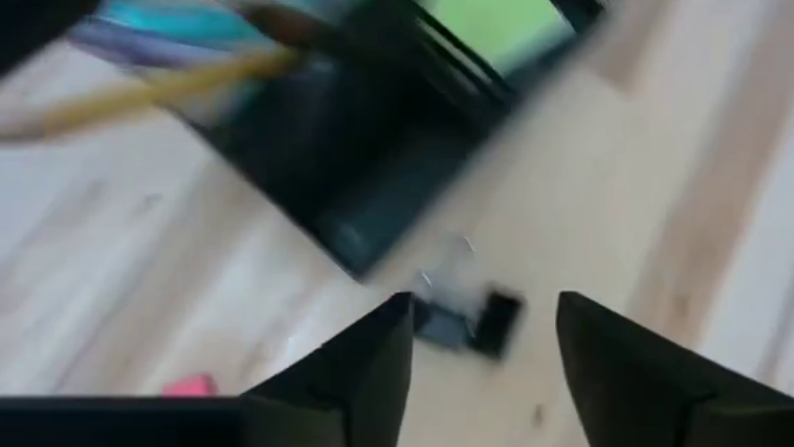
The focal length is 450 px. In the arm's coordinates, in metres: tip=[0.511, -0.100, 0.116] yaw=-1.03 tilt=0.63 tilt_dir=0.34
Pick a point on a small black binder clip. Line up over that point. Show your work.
Small black binder clip: pixel (467, 322)
Spot straight below the gripper: (436, 337)
Gap right in the image ≈ 0.014 m
Gap up in the image ≈ 0.007 m
Image right, in the arm's axes = (cos(yaw), sin(yaw)) = (cos(-1.03), sin(-1.03)) = (0.515, -0.857)
Image up, in the arm's axes = (-sin(yaw), cos(yaw)) = (0.857, 0.515)
Move = gap right × image right + gap up × image up = 0.014 × (0.515, -0.857) + 0.007 × (0.857, 0.515) = (0.013, -0.008) m
New position = tip + move = (0.511, -0.100) + (0.013, -0.008) = (0.524, -0.108) m
Length of the move = √(0.013² + (-0.008)²) = 0.015 m
Lined up before moving (within 0.02 m)? 0.015 < 0.02, so yes
